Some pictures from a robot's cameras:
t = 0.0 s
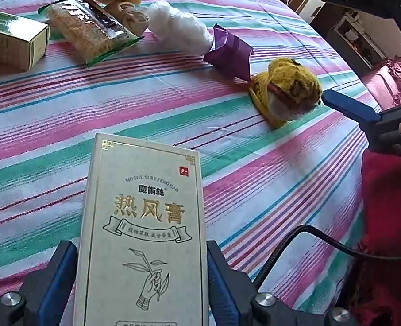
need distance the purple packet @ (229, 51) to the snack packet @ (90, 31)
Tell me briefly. Roughly 5.7 in.
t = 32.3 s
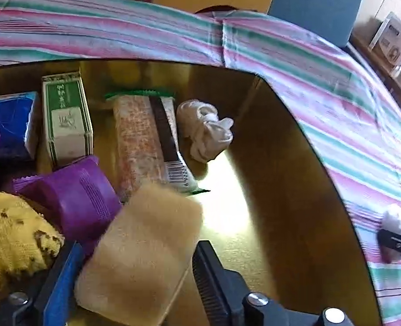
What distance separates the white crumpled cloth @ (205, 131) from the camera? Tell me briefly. Maybe 8.2 in.
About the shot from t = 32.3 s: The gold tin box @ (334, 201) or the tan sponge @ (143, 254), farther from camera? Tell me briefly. It would be the gold tin box.
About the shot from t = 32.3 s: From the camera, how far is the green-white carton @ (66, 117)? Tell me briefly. Approximately 6.3 in.
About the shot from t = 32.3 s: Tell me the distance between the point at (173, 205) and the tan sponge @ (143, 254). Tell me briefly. The distance is about 1.1 in.
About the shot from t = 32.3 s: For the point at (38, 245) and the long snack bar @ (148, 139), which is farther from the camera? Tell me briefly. Farther: the long snack bar @ (148, 139)
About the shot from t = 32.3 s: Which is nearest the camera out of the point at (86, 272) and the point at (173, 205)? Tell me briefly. The point at (86, 272) is closest.
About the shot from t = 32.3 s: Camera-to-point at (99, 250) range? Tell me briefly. 3.9 in, roughly.
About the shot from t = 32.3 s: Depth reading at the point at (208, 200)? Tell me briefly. Roughly 8.3 in.
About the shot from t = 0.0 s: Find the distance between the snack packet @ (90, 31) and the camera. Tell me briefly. Maybe 8.2 in.
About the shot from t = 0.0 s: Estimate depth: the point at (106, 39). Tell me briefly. That's 8.2 in.
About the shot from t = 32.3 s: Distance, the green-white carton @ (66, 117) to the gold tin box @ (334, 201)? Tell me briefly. Looks like 7.8 in.
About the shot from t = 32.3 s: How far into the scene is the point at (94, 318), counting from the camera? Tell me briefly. Close to 5.1 in.
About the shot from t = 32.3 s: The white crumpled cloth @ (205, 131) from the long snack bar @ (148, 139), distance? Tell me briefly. My estimate is 1.9 in.
